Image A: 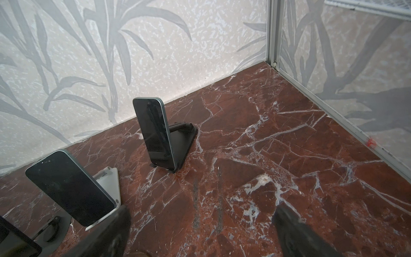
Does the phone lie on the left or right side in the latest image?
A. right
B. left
B. left
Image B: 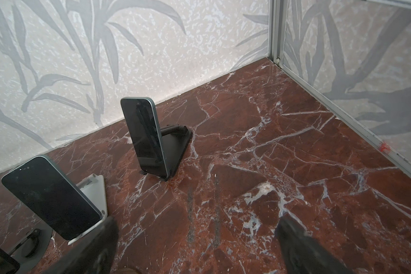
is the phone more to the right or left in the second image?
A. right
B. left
B. left
